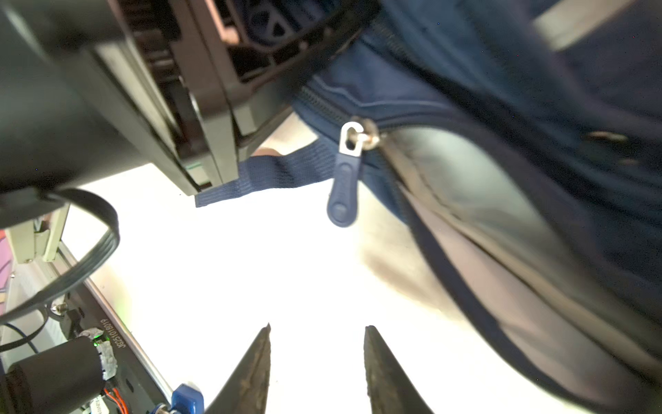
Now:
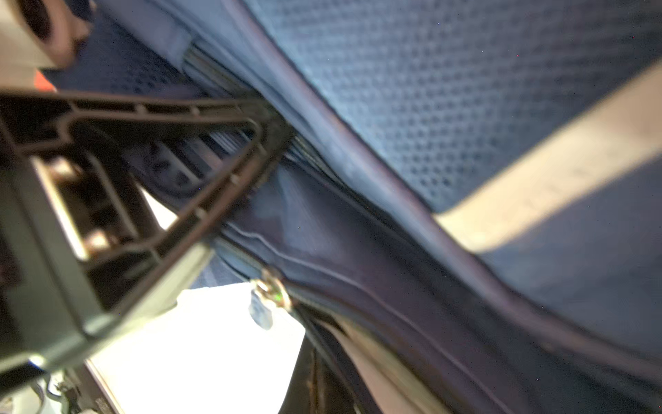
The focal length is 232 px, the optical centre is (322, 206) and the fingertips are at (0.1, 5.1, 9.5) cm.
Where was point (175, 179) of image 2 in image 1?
[272, 30]
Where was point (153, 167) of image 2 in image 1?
[252, 18]
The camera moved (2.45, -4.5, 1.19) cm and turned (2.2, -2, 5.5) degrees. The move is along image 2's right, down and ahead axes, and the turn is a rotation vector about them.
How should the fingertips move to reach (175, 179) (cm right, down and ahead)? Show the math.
Same point in image 1: (272, 30)
Lens distortion: small, but non-square pixels can throw off triangulation
Depth by eye ≈ 7.5 cm
Right of the camera = (x - centre x) · depth / focal length = (175 - 322) · 7.5 / 232 = -4.8 cm
Down from the camera = (y - centre y) · depth / focal length = (179 - 206) · 7.5 / 232 = -0.9 cm
Offset = (right, down, depth) - fingertips = (-4.8, -0.9, 7.5) - (0.1, 5.1, 9.5) = (-4.9, -6.0, -2.0) cm
Between the fingers? no
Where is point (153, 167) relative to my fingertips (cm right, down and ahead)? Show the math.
Same point in image 1: (252, 18)
Lens distortion: small, but non-square pixels can throw off triangulation
Depth by eye ≈ 7.5 cm
Right of the camera = (x - centre x) · depth / focal length = (153 - 322) · 7.5 / 232 = -5.5 cm
Down from the camera = (y - centre y) · depth / focal length = (167 - 206) · 7.5 / 232 = -1.3 cm
Offset = (right, down, depth) - fingertips = (-5.5, -1.3, 7.5) - (0.1, 5.1, 9.5) = (-5.6, -6.4, -2.0) cm
Between the fingers? no
